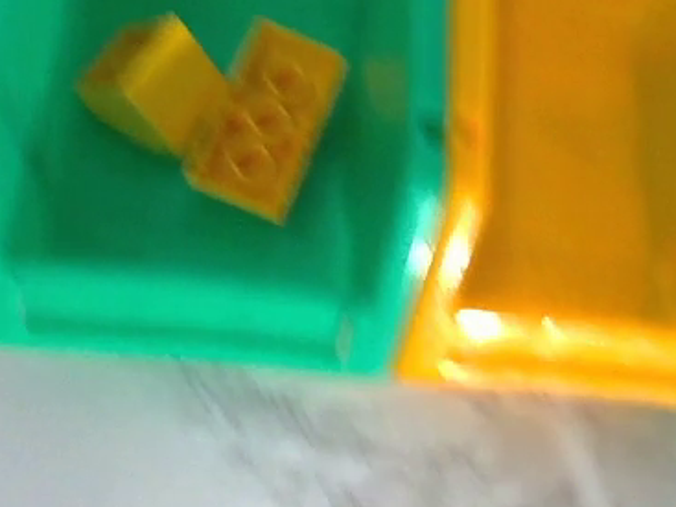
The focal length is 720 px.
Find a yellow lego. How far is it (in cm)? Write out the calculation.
Location: (249, 159)
Edges: (230, 201), (303, 36)
Size in pixels = √((303 - 230)² + (201 - 36)²) = 180 px
Physical size ≈ 5.9 cm
Distance from the camera = focal length × physical size / size in pixels = 720 × 5.9 / 180 = 23.6 cm
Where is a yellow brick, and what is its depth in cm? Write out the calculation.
Location: (155, 82)
Edges: (120, 131), (192, 35)
Size in pixels = √((192 - 120)² + (131 - 35)²) = 120 px
Physical size ≈ 3.9 cm
Distance from the camera = focal length × physical size / size in pixels = 720 × 3.9 / 120 = 23.4 cm
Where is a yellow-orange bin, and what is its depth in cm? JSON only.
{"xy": [649, 224], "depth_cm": 27.8}
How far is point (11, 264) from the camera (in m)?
0.188
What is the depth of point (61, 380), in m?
0.229
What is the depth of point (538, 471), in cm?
25.4
